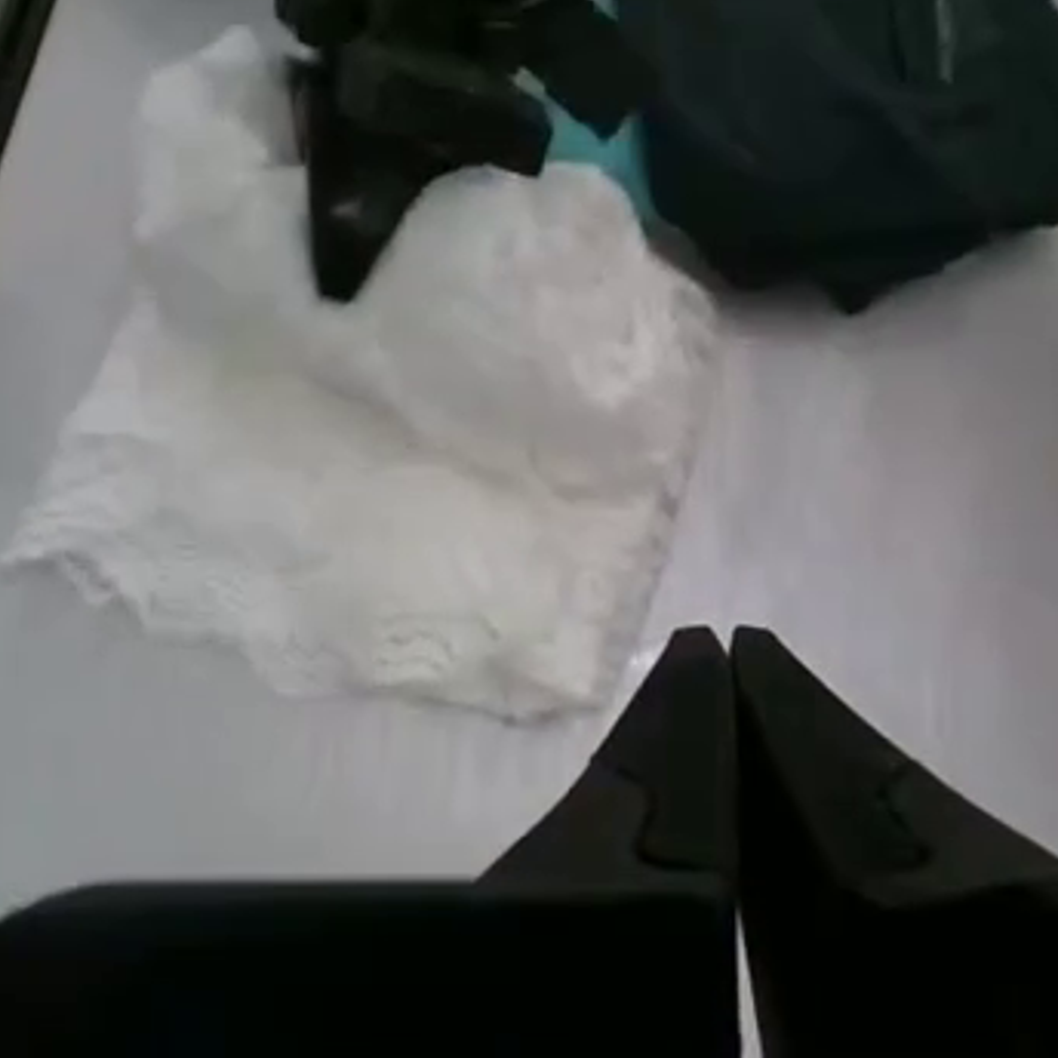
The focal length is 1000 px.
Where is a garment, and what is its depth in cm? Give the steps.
Position in the image: (404, 456)
Endpoints: (128, 319), (684, 488)
Size in pixels = √((684 − 128)² + (488 − 319)²) = 581 px
Physical size ≈ 26.9 cm
Distance from the camera = focal length × physical size / size in pixels = 1000 × 26.9 / 581 = 46.3 cm
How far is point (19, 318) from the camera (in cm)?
44.3
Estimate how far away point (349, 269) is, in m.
0.370
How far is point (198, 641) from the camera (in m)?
0.411
